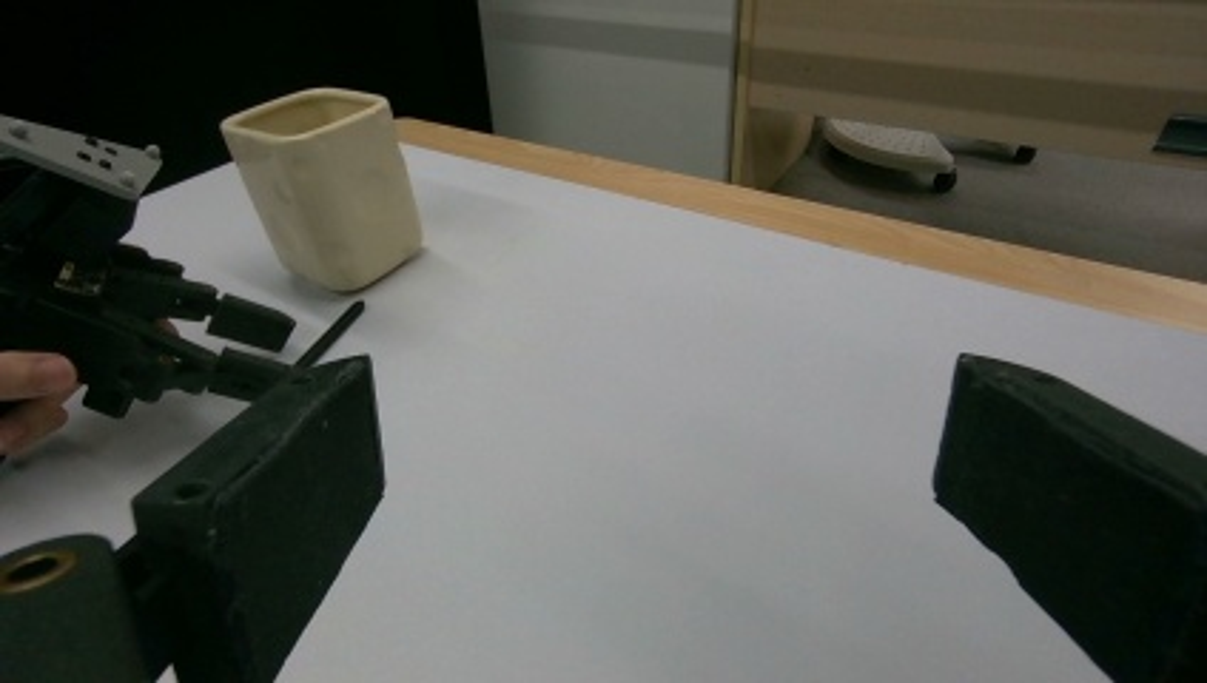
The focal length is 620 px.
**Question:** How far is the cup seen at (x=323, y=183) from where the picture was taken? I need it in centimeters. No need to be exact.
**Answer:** 35 cm

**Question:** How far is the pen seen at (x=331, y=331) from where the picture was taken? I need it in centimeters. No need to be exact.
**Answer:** 37 cm

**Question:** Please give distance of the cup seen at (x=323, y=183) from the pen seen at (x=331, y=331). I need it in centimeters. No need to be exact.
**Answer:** 9 cm

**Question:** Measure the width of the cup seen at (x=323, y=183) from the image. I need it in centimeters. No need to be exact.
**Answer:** 9 cm

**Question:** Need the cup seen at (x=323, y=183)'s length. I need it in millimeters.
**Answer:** 136 mm

